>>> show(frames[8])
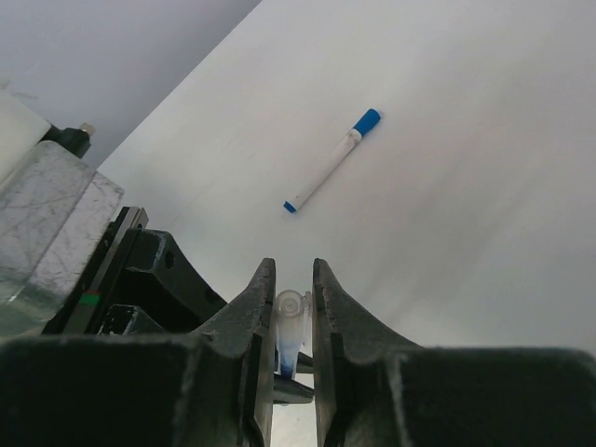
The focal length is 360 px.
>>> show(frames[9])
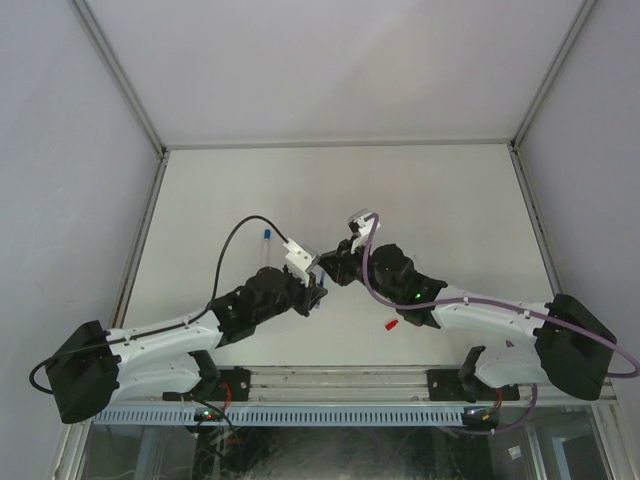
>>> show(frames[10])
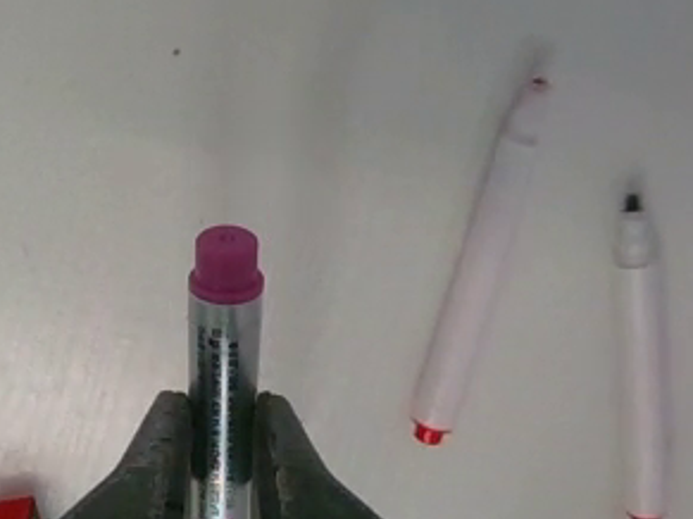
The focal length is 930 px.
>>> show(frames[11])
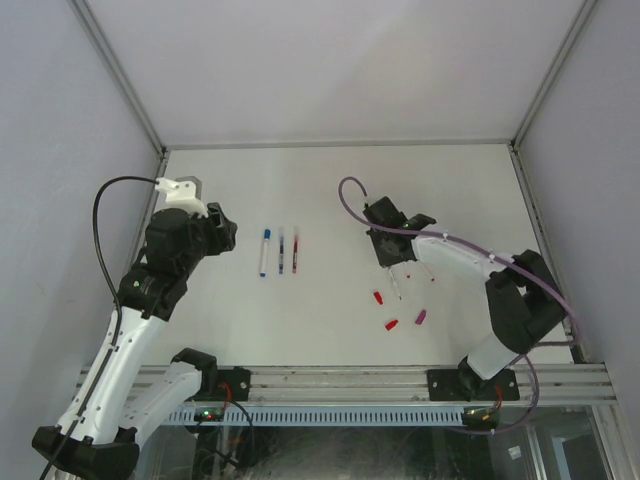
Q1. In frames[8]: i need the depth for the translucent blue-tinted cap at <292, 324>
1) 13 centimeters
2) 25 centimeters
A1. 1

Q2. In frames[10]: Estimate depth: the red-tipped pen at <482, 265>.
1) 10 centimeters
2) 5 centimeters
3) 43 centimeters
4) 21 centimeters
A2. 4

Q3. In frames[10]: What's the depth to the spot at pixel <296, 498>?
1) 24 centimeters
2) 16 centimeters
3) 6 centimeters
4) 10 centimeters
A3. 4

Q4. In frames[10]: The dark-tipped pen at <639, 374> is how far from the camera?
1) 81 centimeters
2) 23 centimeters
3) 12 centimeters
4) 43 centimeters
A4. 2

